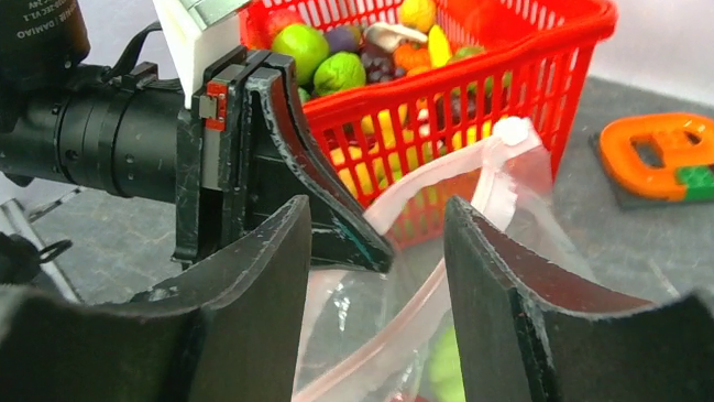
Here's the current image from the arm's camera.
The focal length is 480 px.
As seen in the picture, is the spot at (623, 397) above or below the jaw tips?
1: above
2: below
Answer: 2: below
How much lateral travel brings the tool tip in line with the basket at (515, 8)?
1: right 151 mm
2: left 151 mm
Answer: 1: right 151 mm
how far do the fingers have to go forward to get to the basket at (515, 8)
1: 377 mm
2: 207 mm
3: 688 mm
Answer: 1: 377 mm
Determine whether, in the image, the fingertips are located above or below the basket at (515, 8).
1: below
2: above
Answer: 1: below
